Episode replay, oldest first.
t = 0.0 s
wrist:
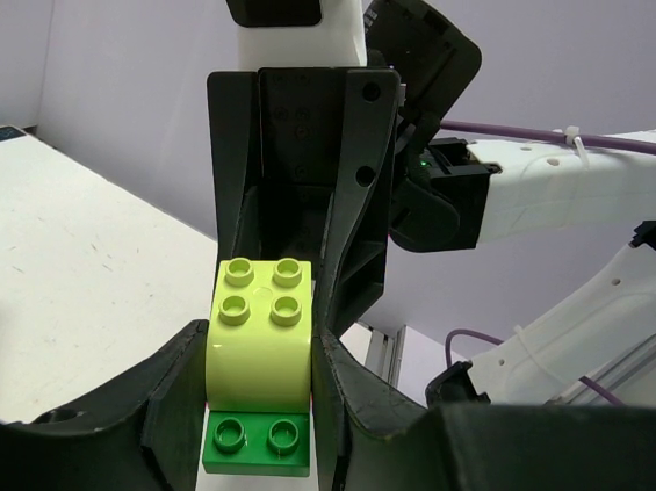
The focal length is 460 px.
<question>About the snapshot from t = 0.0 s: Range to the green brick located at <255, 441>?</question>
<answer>I'd say 5.2 inches.</answer>
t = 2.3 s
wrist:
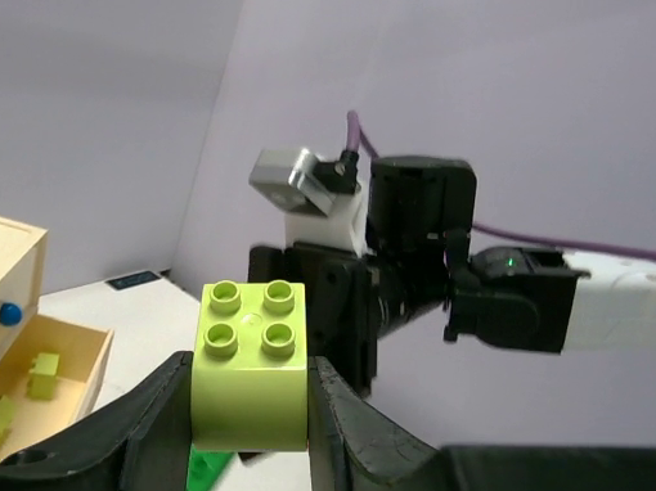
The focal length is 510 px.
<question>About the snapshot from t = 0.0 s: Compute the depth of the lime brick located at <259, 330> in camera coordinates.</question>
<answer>Estimated at 5.4 inches.</answer>
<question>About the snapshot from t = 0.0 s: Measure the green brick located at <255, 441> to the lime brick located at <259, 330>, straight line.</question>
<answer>Approximately 1.3 inches.</answer>
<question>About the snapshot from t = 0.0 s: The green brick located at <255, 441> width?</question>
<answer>My estimate is 0.7 inches.</answer>
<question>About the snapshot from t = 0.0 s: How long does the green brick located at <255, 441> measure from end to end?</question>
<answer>It's 1.2 inches long.</answer>
